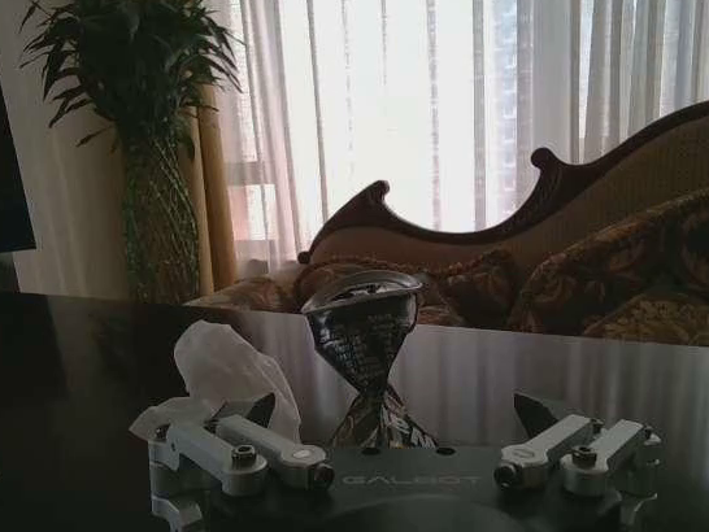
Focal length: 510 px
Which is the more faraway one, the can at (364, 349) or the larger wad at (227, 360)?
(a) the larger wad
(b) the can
(a) the larger wad

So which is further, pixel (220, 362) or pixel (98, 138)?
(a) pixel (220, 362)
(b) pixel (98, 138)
(b) pixel (98, 138)

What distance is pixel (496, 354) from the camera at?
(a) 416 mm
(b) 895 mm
(a) 416 mm

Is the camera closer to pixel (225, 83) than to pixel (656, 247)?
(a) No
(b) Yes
(a) No

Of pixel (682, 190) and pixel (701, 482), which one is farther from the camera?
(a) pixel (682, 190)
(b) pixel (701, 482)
(a) pixel (682, 190)

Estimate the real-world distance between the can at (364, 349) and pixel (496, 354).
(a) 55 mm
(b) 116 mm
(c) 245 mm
(c) 245 mm

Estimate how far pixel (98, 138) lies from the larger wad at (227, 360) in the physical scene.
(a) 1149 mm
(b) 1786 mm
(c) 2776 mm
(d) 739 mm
(c) 2776 mm

